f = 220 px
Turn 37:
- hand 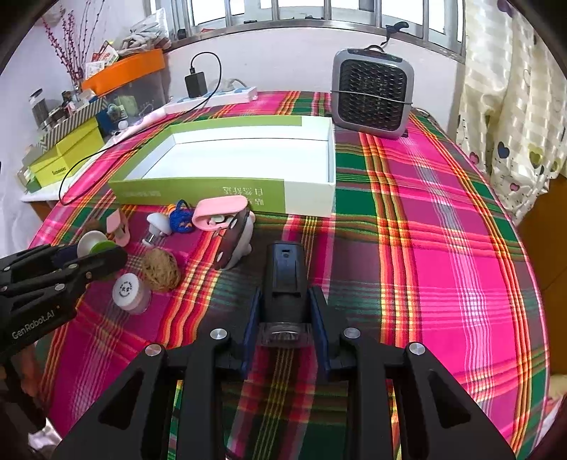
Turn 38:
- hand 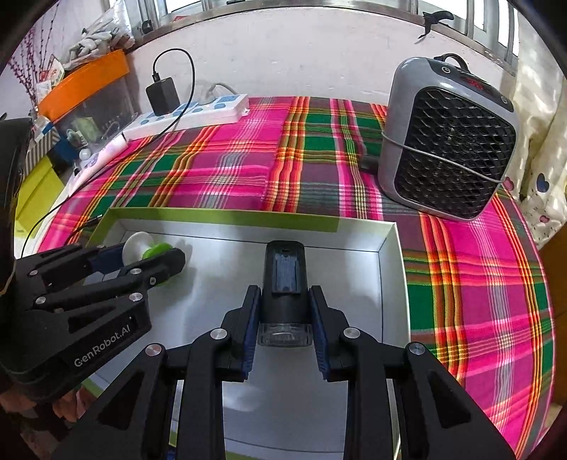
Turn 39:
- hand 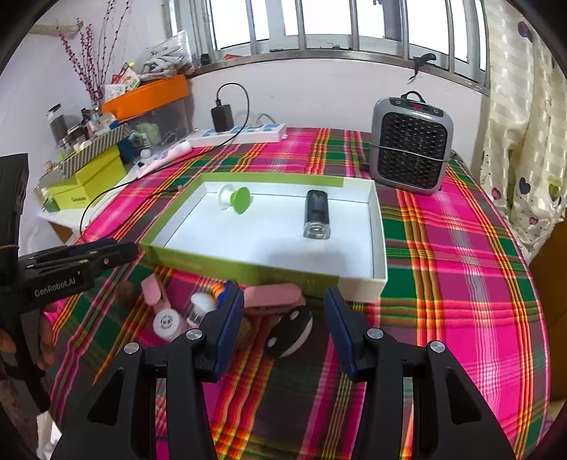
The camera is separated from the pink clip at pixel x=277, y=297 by 15.9 cm.
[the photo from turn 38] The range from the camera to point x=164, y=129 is 30.2 cm.
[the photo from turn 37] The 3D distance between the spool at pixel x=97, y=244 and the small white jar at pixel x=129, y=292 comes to 4.6 cm.
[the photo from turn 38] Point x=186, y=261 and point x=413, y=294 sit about 17.1 cm from each other.
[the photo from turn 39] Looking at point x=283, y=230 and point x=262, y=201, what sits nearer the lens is point x=283, y=230.
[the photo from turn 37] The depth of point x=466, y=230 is 16.0 cm.
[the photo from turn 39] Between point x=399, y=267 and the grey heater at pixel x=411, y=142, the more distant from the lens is the grey heater at pixel x=411, y=142.
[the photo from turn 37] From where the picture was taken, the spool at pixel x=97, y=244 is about 11.9 cm away.
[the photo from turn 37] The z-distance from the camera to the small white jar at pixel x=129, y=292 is 11.9 cm.
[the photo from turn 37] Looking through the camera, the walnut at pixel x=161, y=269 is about 12.3 cm away.
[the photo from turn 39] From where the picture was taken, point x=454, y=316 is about 14.3 cm away.
